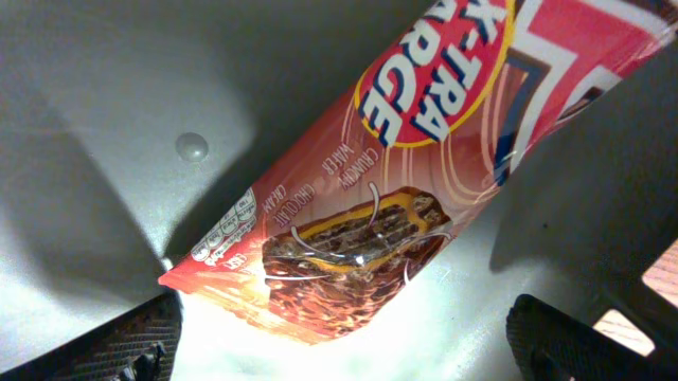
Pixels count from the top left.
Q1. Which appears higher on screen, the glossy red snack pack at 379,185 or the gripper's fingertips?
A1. the glossy red snack pack at 379,185

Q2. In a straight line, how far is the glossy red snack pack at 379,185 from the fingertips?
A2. 4.4 cm

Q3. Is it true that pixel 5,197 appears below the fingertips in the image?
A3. no

